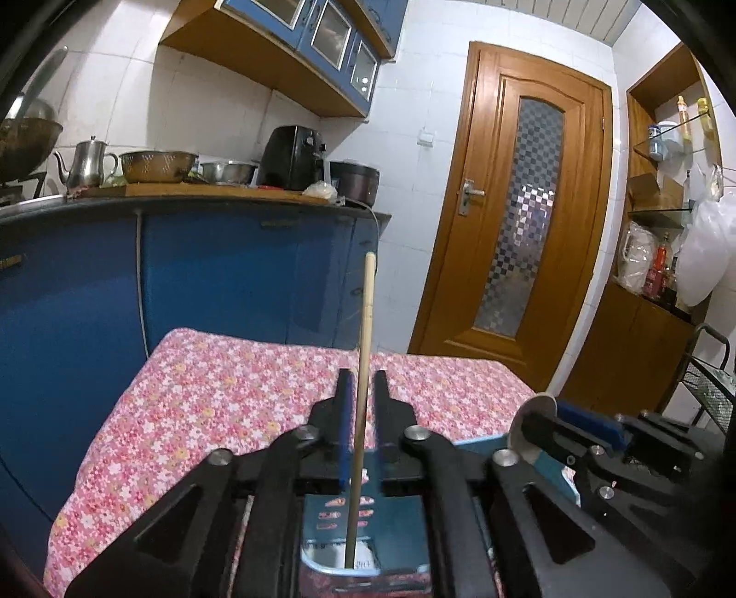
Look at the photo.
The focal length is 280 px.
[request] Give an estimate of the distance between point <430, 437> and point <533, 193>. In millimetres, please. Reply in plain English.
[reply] As the crow flies, point <430, 437> to point <533, 193> is 1477 millimetres.
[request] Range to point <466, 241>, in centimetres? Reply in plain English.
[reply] In camera coordinates, point <466, 241> has a depth of 132.1 centimetres.
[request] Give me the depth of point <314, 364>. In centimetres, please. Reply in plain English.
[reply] In this image, the depth of point <314, 364> is roughly 37.4 centimetres.
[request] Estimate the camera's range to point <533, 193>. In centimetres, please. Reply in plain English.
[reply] Measured from the camera, point <533, 193> is 115.3 centimetres away.
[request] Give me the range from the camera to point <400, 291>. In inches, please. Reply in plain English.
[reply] The distance between the lens and point <400, 291> is 60.3 inches.
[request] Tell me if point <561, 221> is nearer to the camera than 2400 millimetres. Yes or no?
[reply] Yes.
